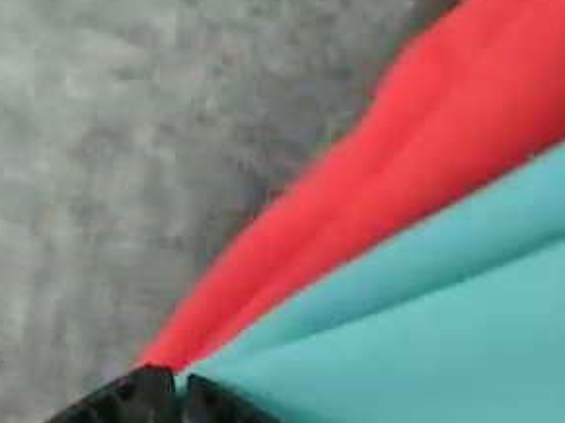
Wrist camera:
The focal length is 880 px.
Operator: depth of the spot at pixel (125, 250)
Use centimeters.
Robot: 16.0
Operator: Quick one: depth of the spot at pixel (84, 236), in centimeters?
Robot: 15.9
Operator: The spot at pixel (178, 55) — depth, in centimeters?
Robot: 15.5
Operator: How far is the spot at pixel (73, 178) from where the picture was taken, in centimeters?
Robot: 15.6
